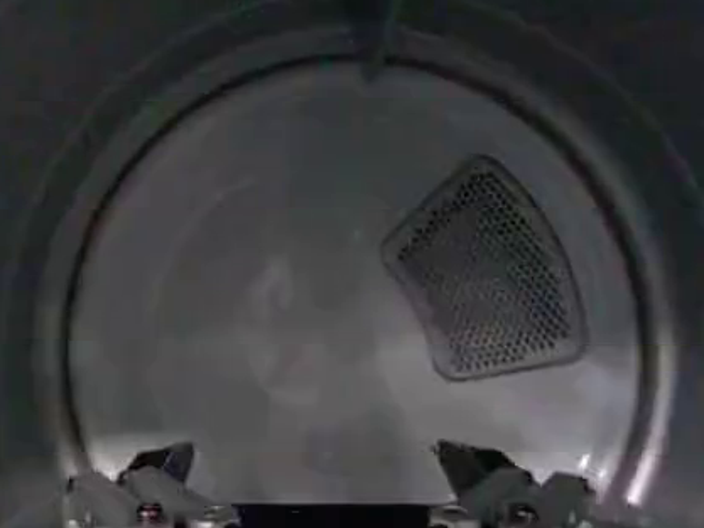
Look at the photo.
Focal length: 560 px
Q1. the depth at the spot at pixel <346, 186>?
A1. 0.557 m

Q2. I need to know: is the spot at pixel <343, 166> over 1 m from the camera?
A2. no

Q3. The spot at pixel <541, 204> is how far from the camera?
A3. 0.521 m

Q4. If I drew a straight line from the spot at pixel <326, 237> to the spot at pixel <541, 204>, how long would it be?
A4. 0.198 m

